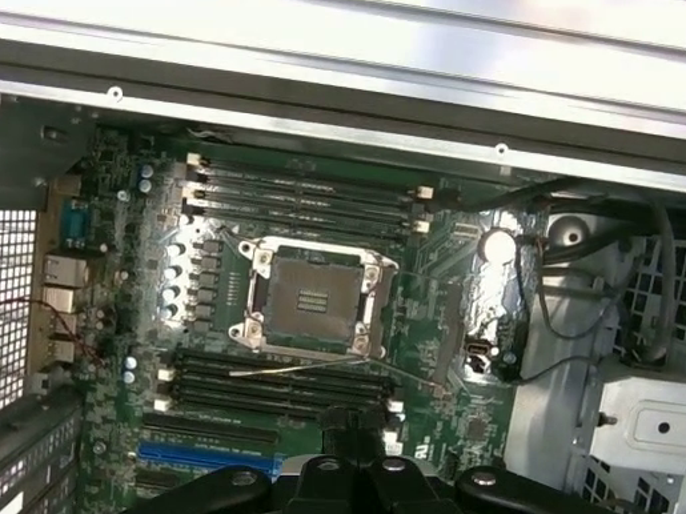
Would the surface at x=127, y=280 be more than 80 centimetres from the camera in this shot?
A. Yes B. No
B. No
